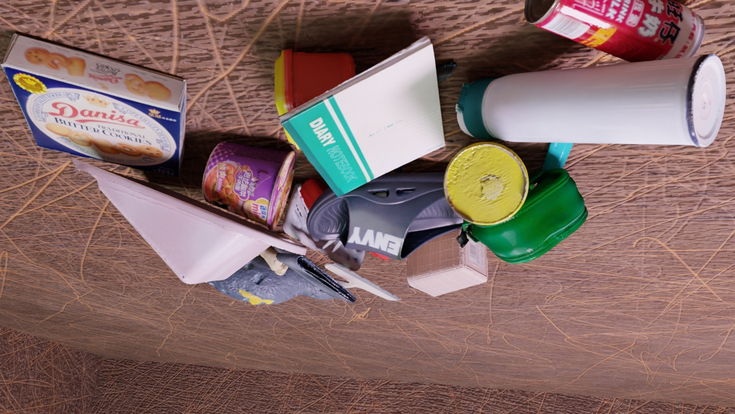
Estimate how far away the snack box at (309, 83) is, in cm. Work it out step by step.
Endpoints: (274, 100), (353, 58)
Actual span ~ 9.1 cm
Span in the image = sqrt((353 - 274)**2 + (100 - 58)**2) = 89 px
Focal length ~ 530 px
Depth = focal length * actual span / span in the image = 530 * 9.1 / 89 = 54.2 cm
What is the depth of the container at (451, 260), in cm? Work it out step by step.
Endpoints: (406, 263), (487, 263)
Actual span ~ 13.9 cm
Span in the image = 487 - 406 = 81 px
Depth = focal length * actual span / span in the image = 530 * 13.9 / 81 = 91.0 cm
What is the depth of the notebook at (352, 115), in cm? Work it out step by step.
Endpoints: (286, 130), (433, 49)
Actual span ~ 17.7 cm
Span in the image = sqrt((433 - 286)**2 + (130 - 49)**2) = 168 px
Depth = focal length * actual span / span in the image = 530 * 17.7 / 168 = 55.8 cm
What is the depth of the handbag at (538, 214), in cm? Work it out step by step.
Endpoints: (470, 239), (566, 171)
Actual span ~ 14.7 cm
Span in the image = sqrt((566 - 470)**2 + (239 - 171)**2) = 118 px
Depth = focal length * actual span / span in the image = 530 * 14.7 / 118 = 66.0 cm
